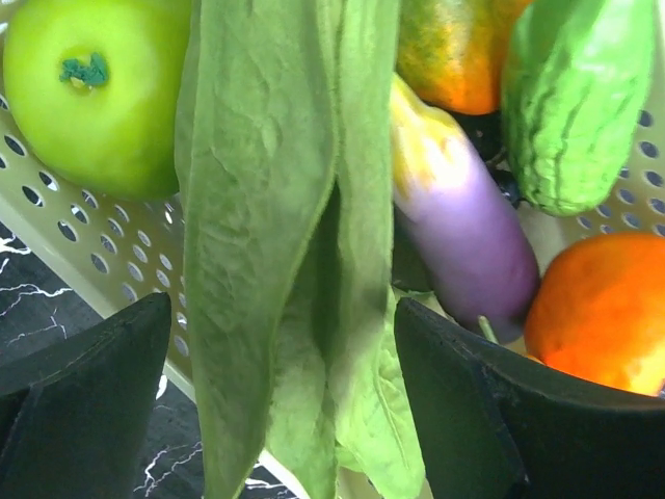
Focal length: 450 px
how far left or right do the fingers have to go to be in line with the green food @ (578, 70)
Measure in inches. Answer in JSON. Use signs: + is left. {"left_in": -3.4}
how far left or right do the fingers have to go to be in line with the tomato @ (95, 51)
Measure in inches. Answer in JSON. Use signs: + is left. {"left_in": 2.0}
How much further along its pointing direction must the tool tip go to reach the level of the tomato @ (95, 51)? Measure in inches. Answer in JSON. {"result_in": 1.5}
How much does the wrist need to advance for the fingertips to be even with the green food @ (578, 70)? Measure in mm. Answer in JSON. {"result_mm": 42}
